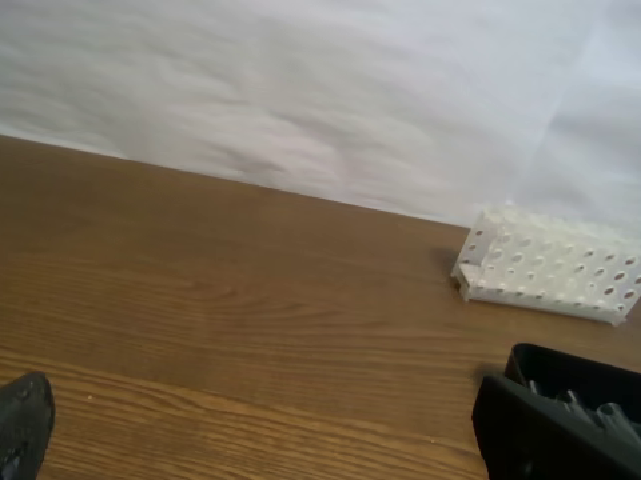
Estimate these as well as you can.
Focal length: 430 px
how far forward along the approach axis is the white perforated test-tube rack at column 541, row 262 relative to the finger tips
about 0.332 metres

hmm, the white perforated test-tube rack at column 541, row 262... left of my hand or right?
right

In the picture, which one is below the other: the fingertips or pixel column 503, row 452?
pixel column 503, row 452

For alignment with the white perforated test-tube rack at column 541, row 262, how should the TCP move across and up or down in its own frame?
right: 0.267 metres / down: 0.142 metres

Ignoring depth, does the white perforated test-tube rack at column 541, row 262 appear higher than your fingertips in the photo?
yes

